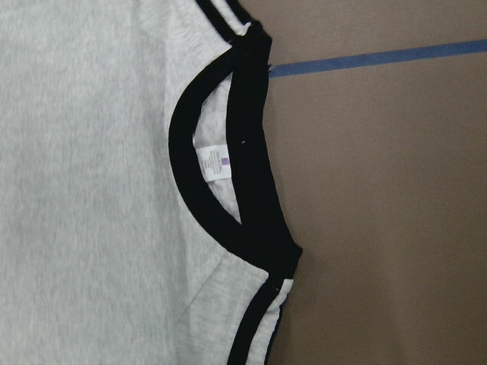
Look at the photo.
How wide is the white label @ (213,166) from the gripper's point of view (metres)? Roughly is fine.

Something like 0.02 metres.

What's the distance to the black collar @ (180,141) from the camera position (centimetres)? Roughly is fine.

Roughly 26 centimetres from the viewpoint.

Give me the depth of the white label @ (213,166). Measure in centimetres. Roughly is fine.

It's about 25 centimetres away.

